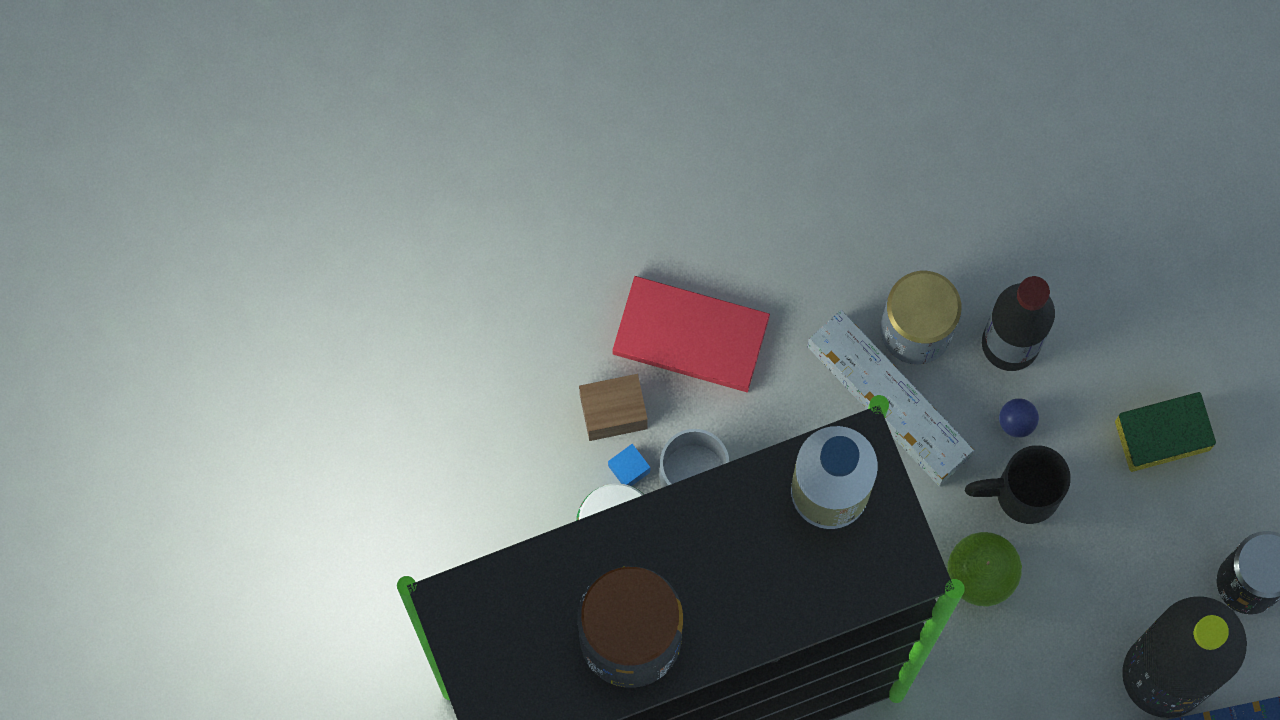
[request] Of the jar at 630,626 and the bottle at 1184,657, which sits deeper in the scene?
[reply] I think the bottle.
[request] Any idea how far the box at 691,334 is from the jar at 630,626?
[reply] Straight line: 0.93 m.
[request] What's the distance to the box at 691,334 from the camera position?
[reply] The box at 691,334 sits about 3.83 m away.
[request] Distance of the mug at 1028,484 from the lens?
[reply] The mug at 1028,484 sits about 3.81 m away.
